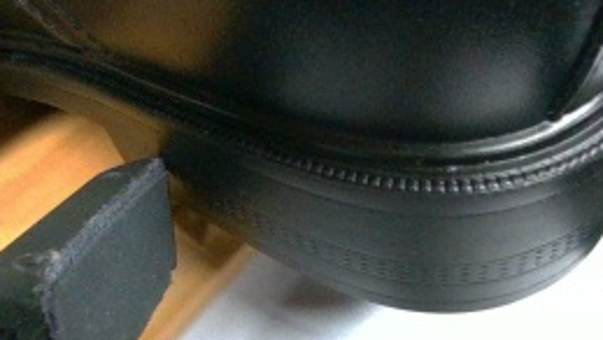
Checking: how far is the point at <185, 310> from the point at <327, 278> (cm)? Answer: 4.8 cm.
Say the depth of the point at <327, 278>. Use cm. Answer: 8.7 cm.
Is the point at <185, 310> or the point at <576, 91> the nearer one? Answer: The point at <576, 91>.
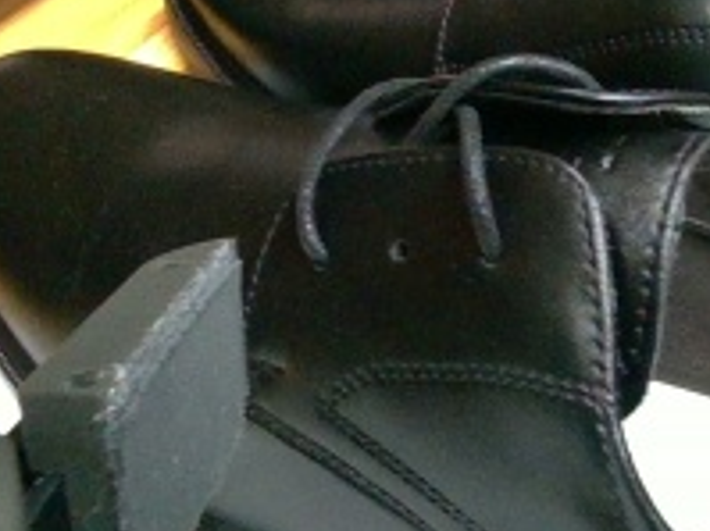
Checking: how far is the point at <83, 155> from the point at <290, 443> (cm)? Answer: 10.2 cm.
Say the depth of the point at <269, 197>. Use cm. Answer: 15.5 cm.
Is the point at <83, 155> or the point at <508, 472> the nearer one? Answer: The point at <508, 472>.
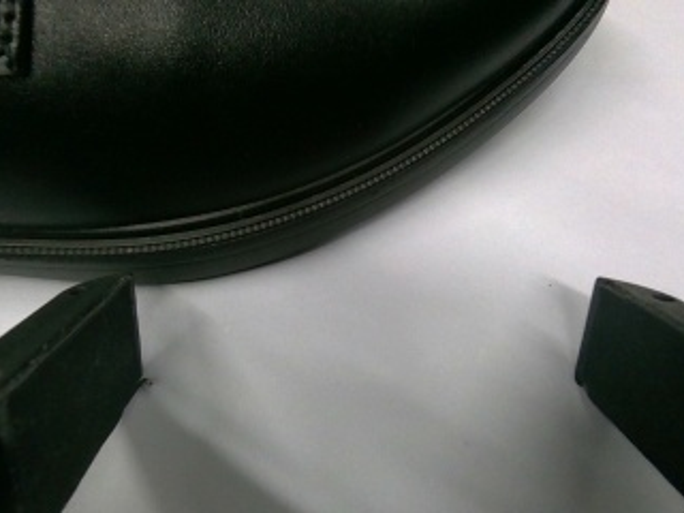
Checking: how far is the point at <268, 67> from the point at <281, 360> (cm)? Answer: 6.0 cm.
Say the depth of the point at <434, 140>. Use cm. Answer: 10.8 cm.
